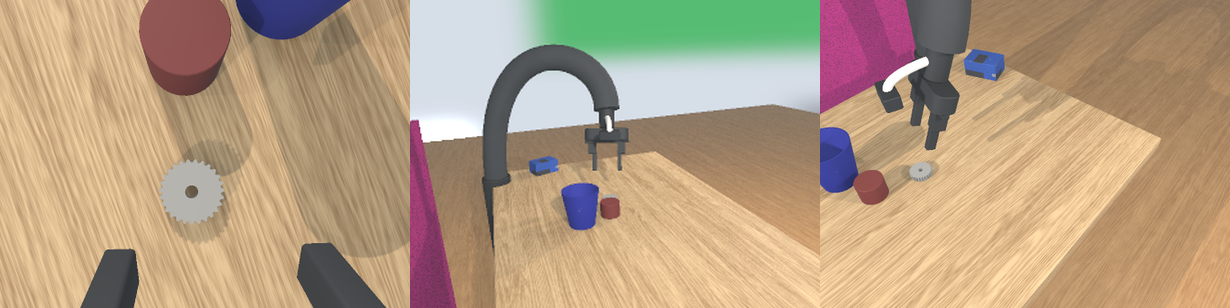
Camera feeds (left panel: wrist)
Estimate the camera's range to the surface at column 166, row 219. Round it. 7 in.
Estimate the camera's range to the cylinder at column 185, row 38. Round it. 6 in.
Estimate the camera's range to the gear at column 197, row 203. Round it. 6 in.
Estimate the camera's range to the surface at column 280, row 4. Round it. 6 in.
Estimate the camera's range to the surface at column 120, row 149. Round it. 7 in.
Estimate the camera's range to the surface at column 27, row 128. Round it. 7 in.
